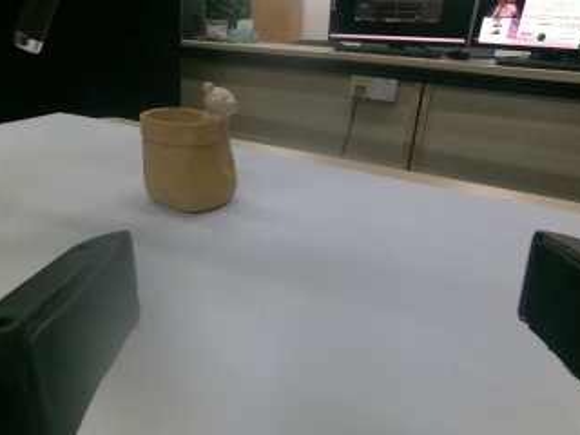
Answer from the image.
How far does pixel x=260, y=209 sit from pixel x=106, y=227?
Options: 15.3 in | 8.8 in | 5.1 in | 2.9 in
5.1 in
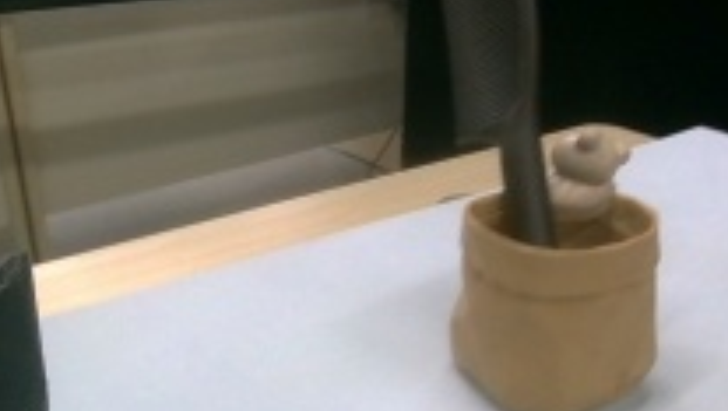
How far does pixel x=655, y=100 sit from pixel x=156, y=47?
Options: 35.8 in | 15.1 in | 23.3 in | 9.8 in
35.8 in
